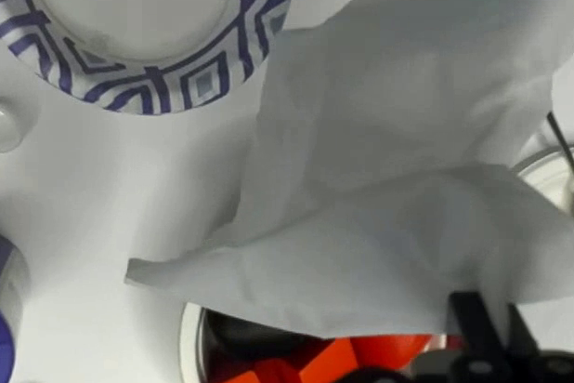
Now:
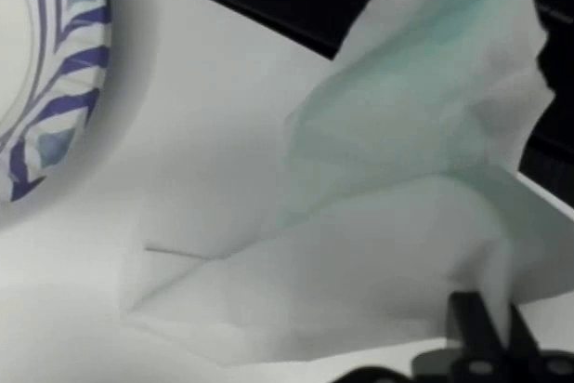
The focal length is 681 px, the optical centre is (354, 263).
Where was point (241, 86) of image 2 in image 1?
out of view
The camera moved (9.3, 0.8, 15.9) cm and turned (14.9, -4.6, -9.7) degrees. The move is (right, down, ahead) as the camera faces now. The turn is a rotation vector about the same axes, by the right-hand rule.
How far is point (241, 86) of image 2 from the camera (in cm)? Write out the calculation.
Match in image 1: out of view, so can't triangulate
Depth by eye ≈ 26.1 cm
